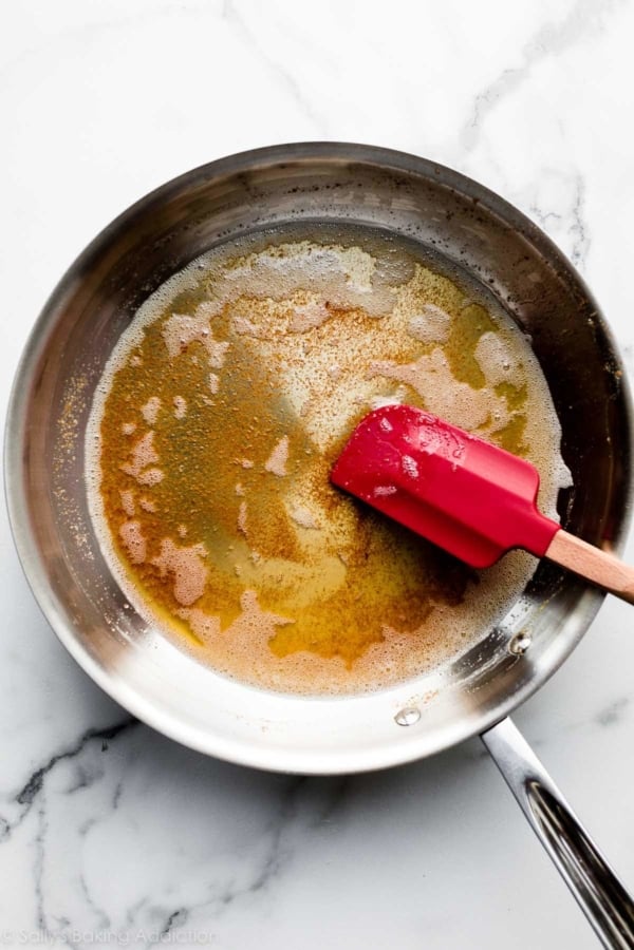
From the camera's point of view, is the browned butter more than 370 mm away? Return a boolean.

true

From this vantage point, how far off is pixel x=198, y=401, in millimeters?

about 553 mm

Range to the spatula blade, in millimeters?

about 525 mm

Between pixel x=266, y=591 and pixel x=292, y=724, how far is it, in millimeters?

about 58 mm

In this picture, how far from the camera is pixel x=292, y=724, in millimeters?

about 548 mm

